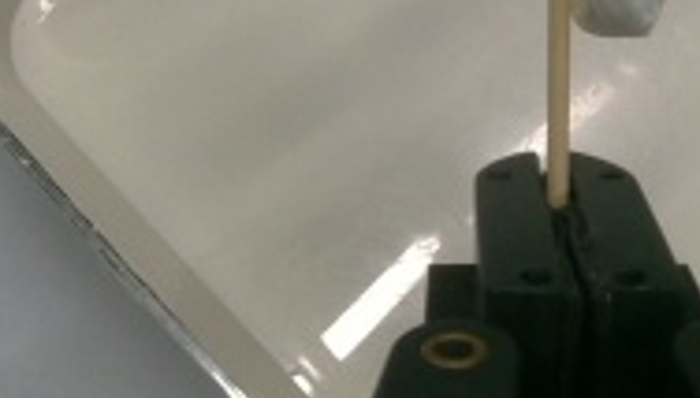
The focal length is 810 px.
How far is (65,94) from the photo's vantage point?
153 mm

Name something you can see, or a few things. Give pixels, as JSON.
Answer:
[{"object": "thin wooden skewer", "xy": [560, 9]}]

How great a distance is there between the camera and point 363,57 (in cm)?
15.6

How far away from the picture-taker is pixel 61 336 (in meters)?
0.137

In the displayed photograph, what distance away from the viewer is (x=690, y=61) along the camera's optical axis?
15.5 cm

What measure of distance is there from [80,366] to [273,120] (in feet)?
0.170

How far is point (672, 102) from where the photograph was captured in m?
0.151

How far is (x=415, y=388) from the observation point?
67mm

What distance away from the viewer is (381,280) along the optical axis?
0.138m

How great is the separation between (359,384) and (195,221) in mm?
40

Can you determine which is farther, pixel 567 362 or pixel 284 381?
pixel 284 381

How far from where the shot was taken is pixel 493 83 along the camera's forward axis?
15.3 centimetres

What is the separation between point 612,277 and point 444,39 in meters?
0.089

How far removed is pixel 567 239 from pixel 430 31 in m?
0.079

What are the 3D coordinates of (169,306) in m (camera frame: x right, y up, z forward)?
(-0.027, -0.016, 0.130)

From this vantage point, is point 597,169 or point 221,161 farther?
point 221,161

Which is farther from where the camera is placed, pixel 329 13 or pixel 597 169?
pixel 329 13

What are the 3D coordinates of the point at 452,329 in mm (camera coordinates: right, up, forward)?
(10, -12, 75)
